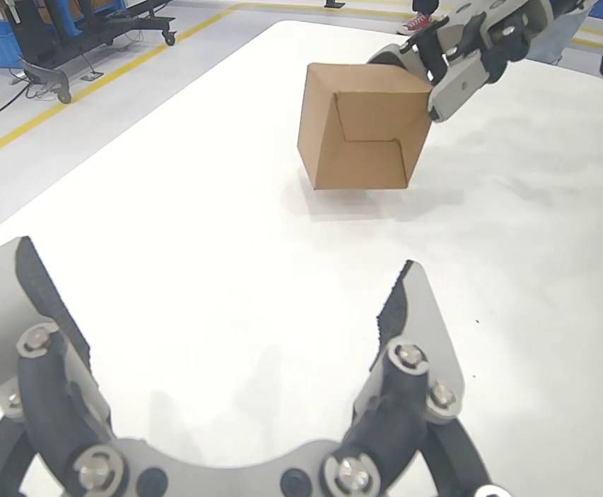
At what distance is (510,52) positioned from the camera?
261 millimetres

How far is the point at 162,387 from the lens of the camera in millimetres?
209

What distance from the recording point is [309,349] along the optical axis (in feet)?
0.793

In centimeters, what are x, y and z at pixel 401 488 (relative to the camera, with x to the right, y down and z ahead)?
(5.5, 13.3, 19.6)

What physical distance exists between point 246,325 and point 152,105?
181.2cm

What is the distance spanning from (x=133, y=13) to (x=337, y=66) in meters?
3.346

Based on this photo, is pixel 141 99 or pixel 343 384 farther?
pixel 141 99

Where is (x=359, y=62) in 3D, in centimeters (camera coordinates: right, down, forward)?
(9.5, -30.6, 57.9)

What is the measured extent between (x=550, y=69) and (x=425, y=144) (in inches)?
14.24

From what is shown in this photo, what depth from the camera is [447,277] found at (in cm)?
30.0

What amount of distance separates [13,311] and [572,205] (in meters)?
0.462

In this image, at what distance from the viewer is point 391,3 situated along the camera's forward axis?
109.76 inches

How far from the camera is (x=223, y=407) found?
20.8 cm

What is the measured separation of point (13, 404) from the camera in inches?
2.44

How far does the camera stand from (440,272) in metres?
0.302

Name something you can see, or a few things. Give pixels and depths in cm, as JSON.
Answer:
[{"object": "carton", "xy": [363, 131], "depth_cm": 27.3}]

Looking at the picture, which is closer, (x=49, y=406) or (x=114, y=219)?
(x=49, y=406)

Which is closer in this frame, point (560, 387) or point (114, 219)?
point (560, 387)
